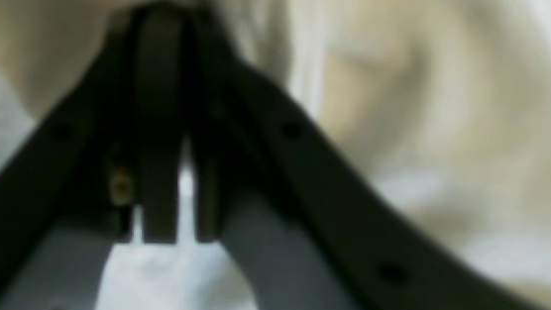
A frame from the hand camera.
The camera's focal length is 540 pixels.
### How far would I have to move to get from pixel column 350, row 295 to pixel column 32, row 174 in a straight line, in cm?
4 cm

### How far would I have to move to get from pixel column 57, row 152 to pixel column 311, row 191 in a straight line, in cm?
4 cm

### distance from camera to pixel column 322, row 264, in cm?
6 cm

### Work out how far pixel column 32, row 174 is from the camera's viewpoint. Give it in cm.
7 cm

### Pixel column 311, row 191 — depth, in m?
0.07 m

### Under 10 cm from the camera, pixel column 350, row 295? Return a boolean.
true

